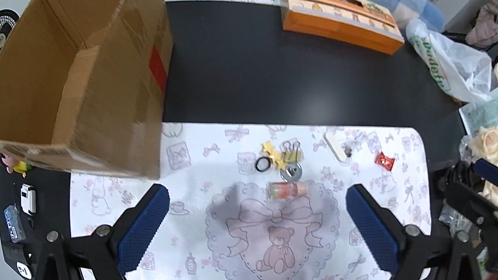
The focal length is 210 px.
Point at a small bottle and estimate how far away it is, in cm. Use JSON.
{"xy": [279, 190], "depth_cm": 32.3}
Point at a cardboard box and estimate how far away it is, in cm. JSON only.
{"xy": [313, 9], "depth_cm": 41.0}
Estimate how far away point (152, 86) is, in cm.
28.2
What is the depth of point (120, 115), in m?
0.185
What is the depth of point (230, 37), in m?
0.431
